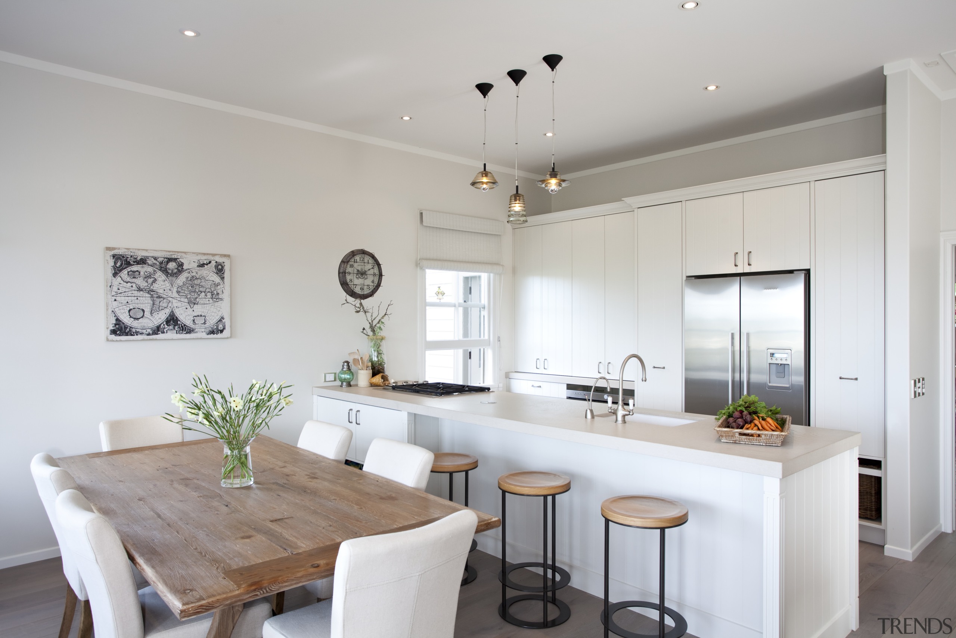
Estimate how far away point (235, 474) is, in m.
2.22
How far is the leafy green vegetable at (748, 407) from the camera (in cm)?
244.7
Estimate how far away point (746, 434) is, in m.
2.31
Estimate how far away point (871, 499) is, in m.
3.72
